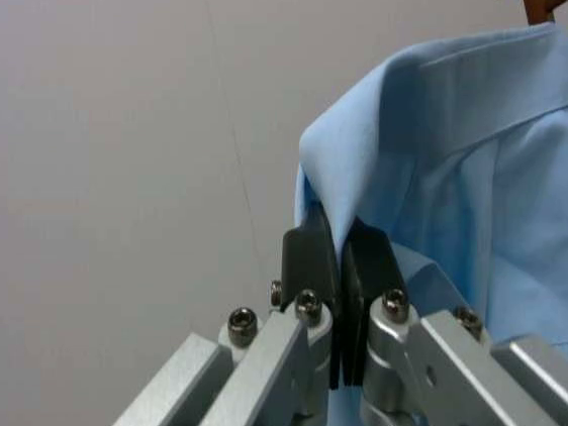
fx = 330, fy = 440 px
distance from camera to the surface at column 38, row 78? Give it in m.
0.582
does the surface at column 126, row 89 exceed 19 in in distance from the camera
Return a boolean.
True
